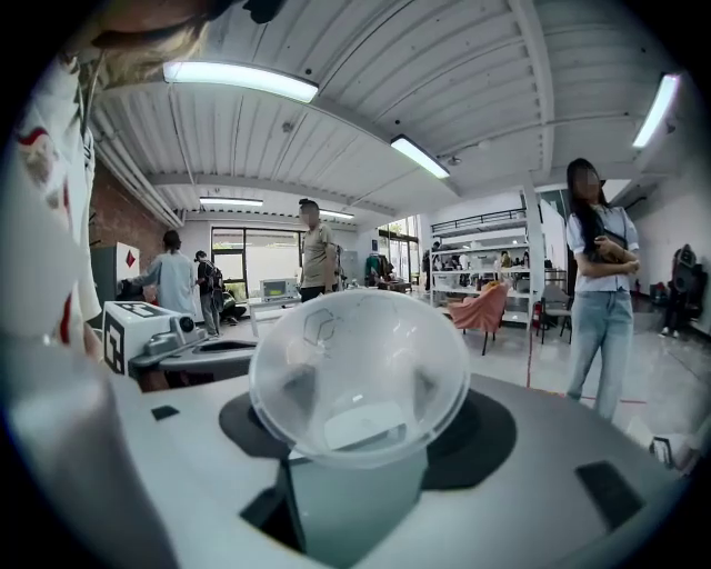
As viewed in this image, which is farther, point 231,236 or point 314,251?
point 231,236

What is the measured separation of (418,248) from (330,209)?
13.430ft

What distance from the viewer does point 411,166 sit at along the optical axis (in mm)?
2534

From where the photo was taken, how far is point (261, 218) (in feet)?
13.825

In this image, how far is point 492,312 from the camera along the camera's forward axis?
5.543 feet

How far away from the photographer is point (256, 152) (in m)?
1.844

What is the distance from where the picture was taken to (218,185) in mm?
2101

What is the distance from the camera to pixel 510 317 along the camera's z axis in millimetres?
2461

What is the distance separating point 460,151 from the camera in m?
1.811

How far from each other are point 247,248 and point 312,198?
2674 millimetres

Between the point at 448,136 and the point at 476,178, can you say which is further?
the point at 476,178

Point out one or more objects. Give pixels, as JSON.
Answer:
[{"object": "clear cup", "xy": [359, 373]}]

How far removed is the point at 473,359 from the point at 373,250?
5333 mm

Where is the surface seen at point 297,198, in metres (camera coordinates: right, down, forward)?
(-1.541, -2.012, 3.593)

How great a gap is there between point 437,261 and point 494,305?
209.5cm

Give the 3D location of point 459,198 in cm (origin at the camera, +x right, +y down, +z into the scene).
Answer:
(228.0, -199.1, 338.1)

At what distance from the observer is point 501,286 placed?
160.6 centimetres

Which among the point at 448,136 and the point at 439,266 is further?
the point at 439,266
